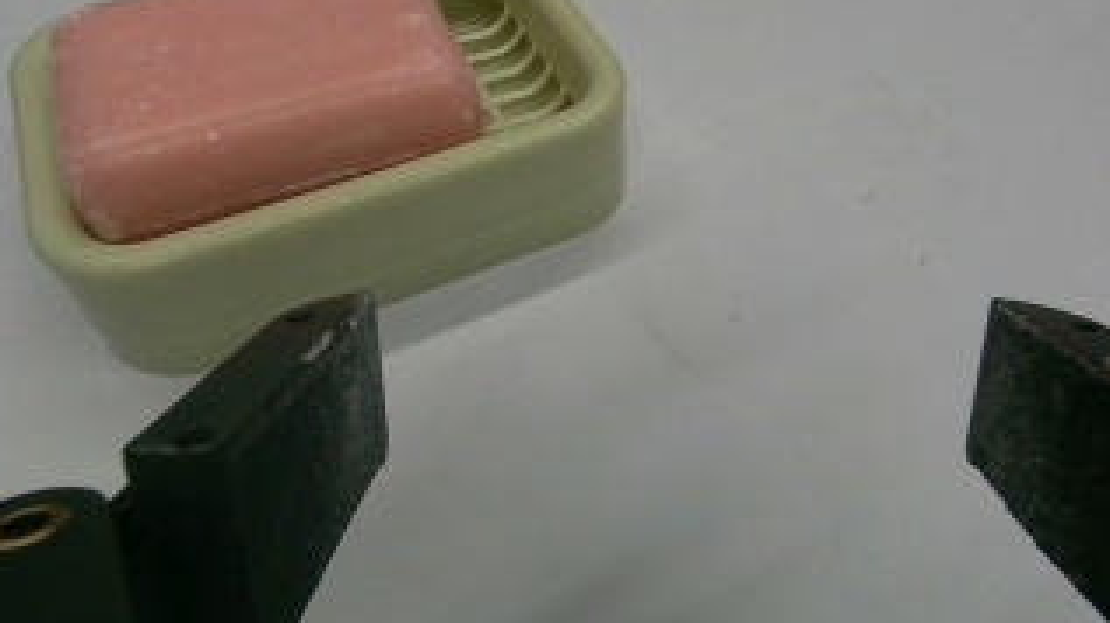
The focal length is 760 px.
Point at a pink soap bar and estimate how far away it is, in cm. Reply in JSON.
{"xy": [260, 85], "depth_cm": 14.1}
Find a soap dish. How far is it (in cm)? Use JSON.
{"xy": [425, 222], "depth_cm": 15.5}
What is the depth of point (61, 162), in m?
0.135
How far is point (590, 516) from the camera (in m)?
0.143
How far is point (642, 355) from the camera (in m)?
0.163
